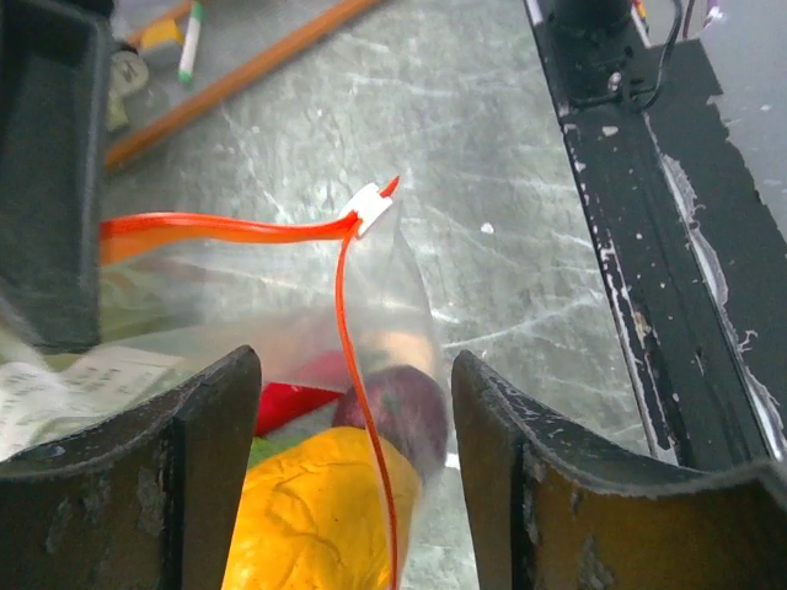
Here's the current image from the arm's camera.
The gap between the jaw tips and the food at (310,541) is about 2.4 inches.
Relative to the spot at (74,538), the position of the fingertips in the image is higher.
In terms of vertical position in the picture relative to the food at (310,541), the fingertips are further up.
